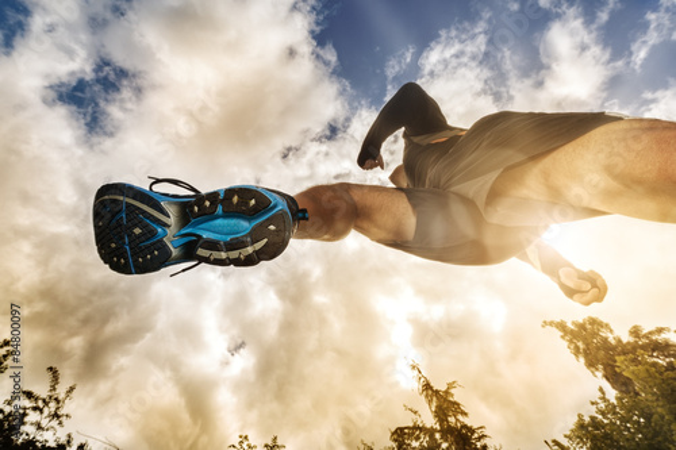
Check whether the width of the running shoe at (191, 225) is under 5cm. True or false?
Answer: False
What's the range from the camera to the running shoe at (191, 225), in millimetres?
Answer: Close to 455mm.
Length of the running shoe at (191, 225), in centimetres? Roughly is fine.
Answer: I'd guess 29cm.
